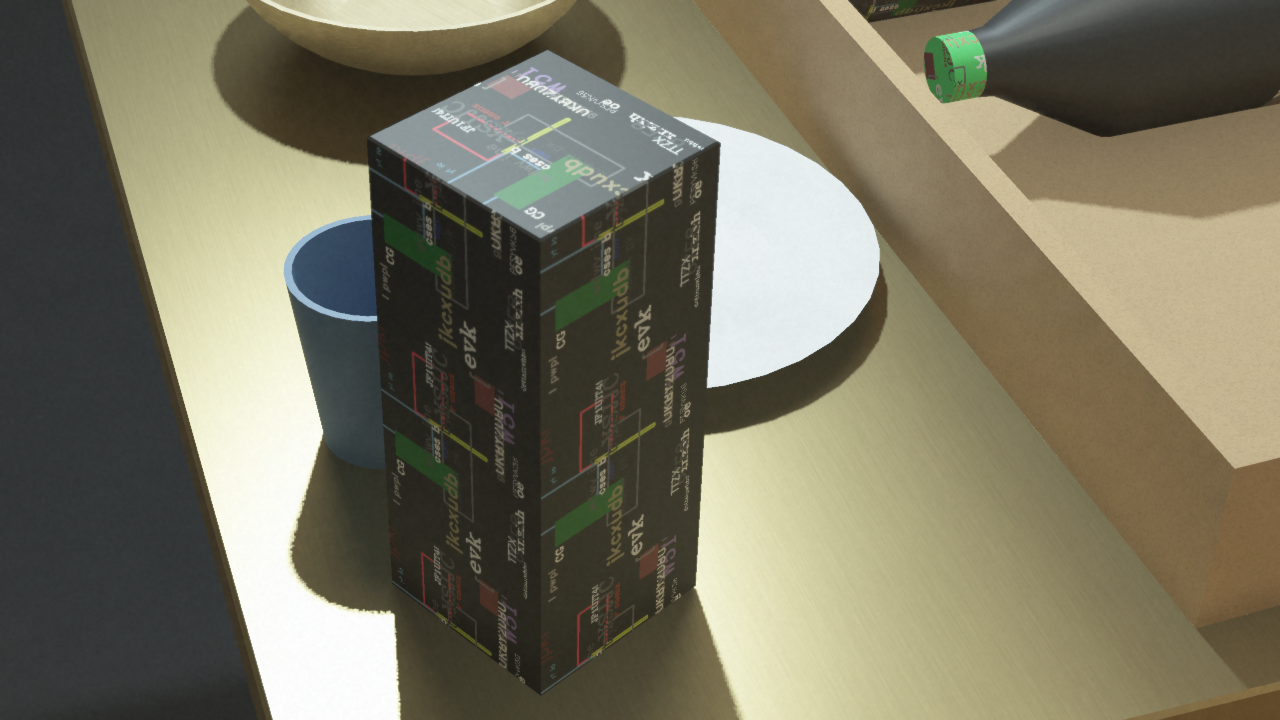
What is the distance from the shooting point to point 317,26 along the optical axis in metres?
1.028

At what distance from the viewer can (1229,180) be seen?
3.385 ft

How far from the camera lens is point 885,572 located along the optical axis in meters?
0.827

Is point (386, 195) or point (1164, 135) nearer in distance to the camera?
point (386, 195)

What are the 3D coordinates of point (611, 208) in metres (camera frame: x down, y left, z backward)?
(-0.045, 0.008, -0.675)

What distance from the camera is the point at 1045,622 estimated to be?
808 mm

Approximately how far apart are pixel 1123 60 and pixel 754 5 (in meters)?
0.180

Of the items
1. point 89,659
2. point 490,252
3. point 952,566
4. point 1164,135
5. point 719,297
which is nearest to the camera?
point 490,252

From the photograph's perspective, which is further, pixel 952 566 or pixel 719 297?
pixel 719 297

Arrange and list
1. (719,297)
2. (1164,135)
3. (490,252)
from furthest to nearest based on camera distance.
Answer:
(1164,135)
(719,297)
(490,252)

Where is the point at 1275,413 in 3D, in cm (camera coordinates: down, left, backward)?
(2.1, -25.2, -90.0)

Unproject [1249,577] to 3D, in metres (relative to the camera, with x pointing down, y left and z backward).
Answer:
(0.077, -0.215, -0.802)

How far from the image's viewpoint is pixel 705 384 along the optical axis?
0.759 meters

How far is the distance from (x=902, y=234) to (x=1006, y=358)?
0.093 metres

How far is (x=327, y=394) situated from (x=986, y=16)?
1.500 ft

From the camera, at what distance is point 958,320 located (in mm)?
939

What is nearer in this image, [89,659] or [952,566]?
[952,566]

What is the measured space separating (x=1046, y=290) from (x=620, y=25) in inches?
13.68

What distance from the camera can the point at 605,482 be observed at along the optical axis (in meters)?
0.741

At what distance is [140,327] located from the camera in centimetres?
235.0

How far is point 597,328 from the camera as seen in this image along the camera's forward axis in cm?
69.8

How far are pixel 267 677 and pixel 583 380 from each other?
0.547 feet

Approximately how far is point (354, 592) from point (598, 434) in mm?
137
